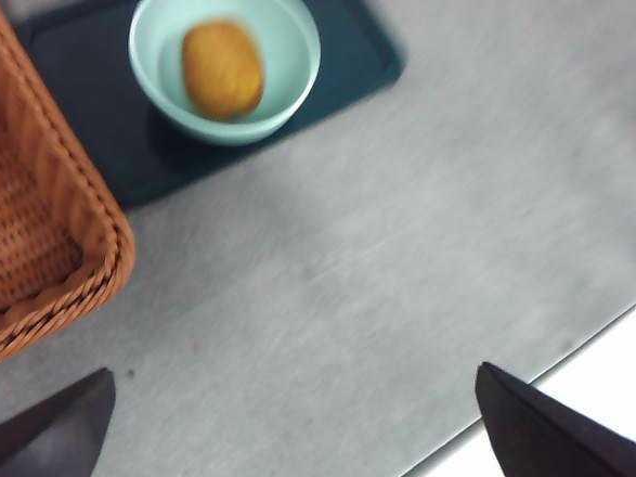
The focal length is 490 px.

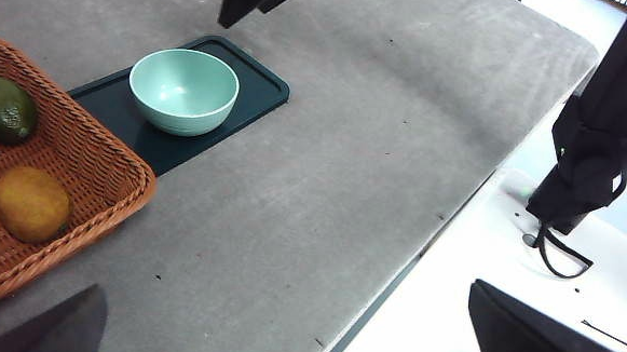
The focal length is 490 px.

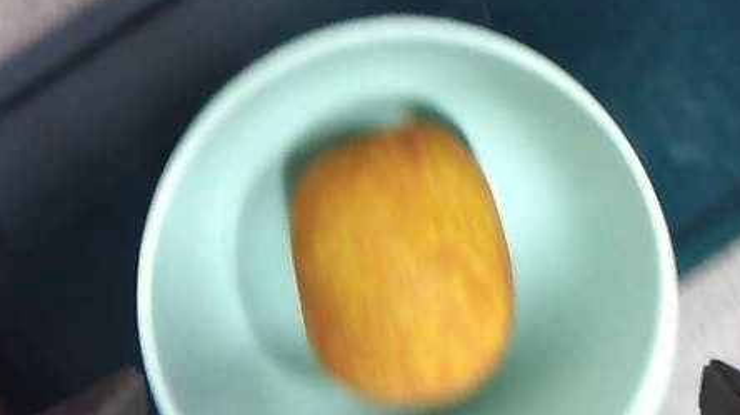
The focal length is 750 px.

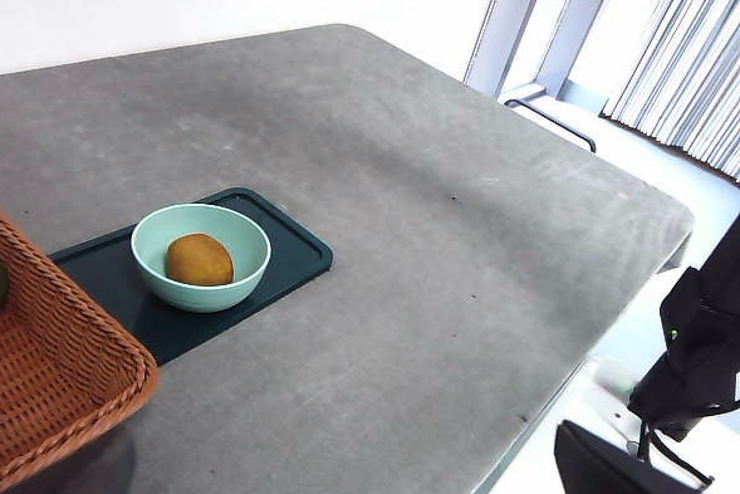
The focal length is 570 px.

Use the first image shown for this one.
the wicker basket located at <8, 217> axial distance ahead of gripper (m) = 0.20
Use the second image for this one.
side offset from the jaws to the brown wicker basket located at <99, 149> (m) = left 0.18
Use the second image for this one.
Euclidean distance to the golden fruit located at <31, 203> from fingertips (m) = 0.37
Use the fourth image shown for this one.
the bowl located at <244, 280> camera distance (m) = 0.50
